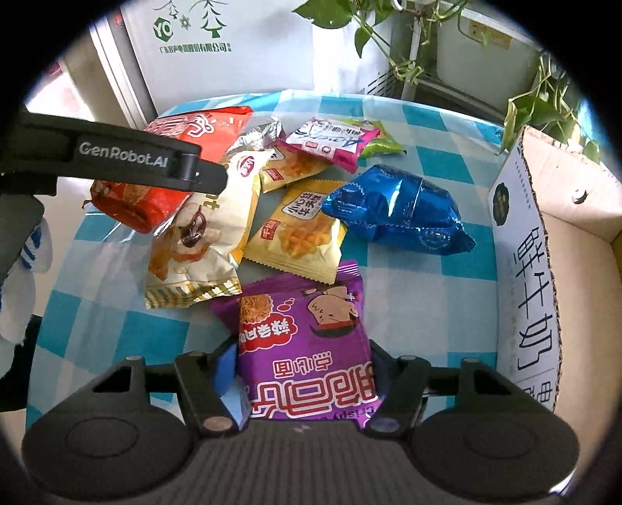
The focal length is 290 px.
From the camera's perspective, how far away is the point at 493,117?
428mm

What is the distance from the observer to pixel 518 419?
0.149 ft

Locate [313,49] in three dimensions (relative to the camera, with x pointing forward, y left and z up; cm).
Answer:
(29.1, -1.5, 27.4)

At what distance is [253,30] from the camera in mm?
300

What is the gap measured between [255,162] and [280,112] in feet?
0.56

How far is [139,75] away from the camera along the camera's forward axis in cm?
54.5

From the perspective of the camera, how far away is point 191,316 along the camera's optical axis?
0.604 feet

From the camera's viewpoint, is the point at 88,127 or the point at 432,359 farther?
the point at 432,359

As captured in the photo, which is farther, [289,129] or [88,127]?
[289,129]

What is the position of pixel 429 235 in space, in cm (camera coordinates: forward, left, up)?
(15.4, -7.3, 1.7)

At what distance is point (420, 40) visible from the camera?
0.38 metres

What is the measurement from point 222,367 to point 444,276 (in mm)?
160

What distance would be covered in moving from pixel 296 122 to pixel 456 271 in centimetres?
23.7

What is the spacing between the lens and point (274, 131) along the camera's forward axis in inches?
9.27

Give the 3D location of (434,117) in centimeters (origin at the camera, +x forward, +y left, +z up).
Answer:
(32.1, -17.7, 19.8)

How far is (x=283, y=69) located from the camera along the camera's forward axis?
13.37 inches

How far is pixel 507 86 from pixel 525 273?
48.6cm

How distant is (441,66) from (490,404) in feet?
2.08

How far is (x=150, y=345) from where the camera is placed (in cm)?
17.5

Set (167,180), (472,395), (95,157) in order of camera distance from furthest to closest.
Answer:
1. (167,180)
2. (95,157)
3. (472,395)

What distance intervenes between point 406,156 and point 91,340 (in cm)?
32.9

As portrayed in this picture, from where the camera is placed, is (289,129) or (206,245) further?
(289,129)

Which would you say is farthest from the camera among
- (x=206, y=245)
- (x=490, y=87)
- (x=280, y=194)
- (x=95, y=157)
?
(x=490, y=87)
